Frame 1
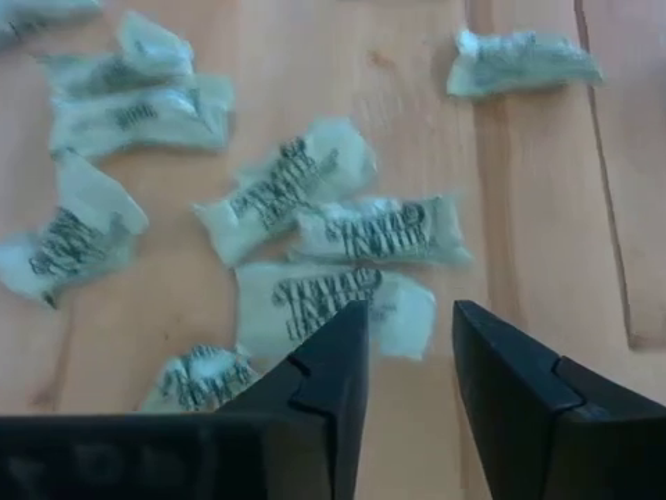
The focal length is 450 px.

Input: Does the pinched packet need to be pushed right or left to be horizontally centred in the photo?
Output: left
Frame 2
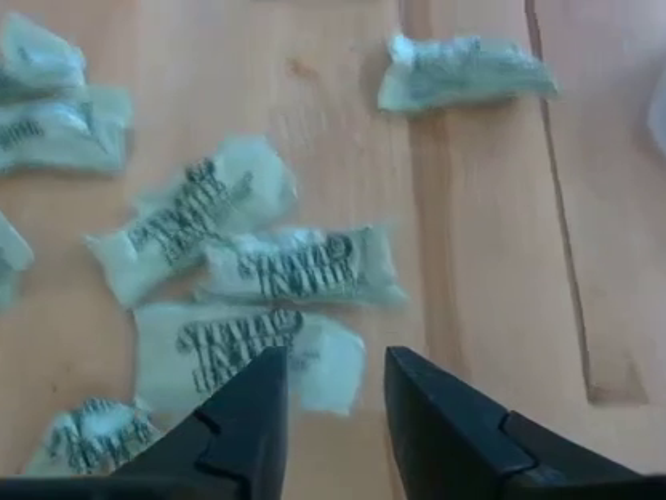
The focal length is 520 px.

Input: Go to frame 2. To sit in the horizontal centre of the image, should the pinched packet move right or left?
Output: left
